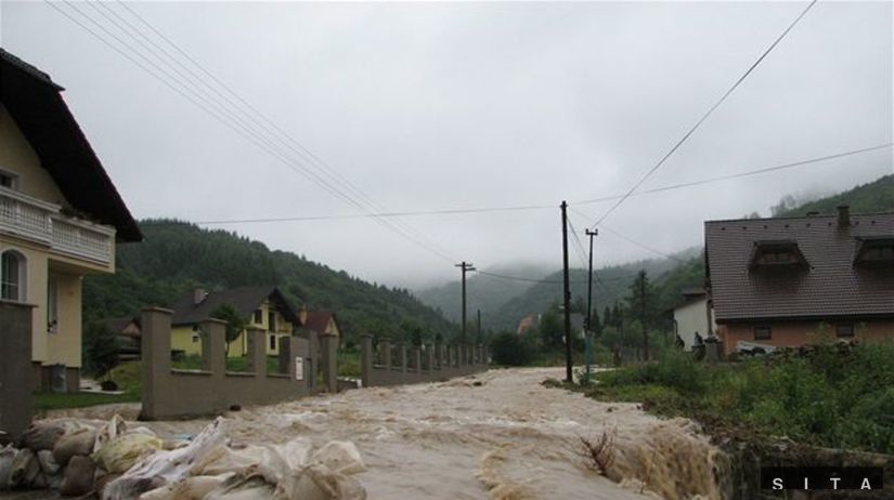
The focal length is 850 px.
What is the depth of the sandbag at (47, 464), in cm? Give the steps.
Endpoints: (40, 450), (54, 475)
Physical size ≈ 27.9 cm
Apparent size = sqrt((54 - 40)^2 + (475 - 450)^2) = 29 px
Depth = focal length * physical size / apparent size = 850 * 27.9 / 29 = 817.8 cm
